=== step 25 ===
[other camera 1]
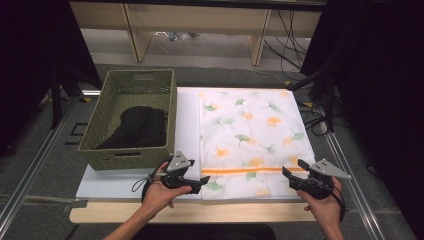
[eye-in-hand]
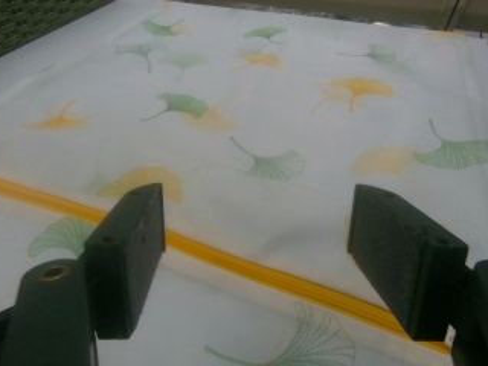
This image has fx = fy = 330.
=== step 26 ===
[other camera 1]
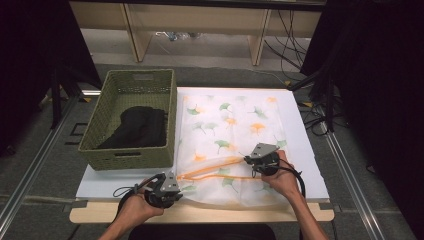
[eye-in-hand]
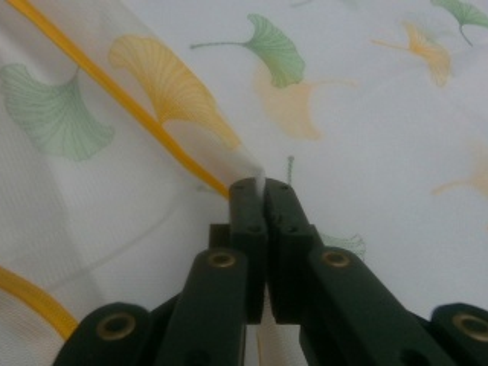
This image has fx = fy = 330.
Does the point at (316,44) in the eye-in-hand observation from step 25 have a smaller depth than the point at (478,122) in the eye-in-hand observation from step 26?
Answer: No.
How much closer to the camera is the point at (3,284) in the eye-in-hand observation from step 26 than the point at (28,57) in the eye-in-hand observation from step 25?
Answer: 318 millimeters.
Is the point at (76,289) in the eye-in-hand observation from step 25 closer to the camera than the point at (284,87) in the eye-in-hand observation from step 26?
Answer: Yes.
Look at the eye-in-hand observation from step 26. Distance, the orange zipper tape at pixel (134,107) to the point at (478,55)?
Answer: 251 millimeters.
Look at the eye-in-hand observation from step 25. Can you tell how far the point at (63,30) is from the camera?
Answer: 456 millimeters.
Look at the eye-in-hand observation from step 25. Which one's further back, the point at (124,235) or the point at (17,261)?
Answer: The point at (17,261).
